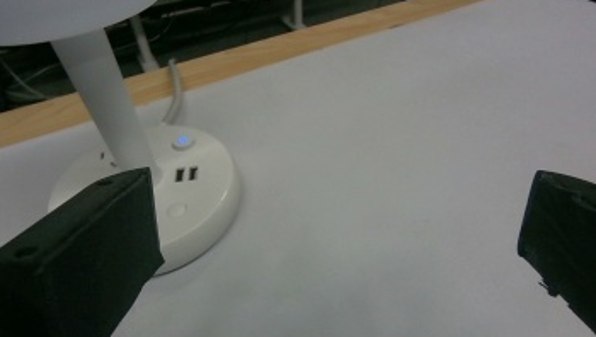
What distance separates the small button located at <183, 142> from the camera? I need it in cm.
Roughly 26.3 centimetres.
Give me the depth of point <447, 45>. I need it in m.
That's 0.427 metres.
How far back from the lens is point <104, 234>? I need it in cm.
Close to 7.0 centimetres.
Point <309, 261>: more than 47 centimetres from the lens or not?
Nope
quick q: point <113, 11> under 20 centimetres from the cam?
Yep
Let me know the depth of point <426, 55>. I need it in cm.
The depth is 40.8 centimetres.
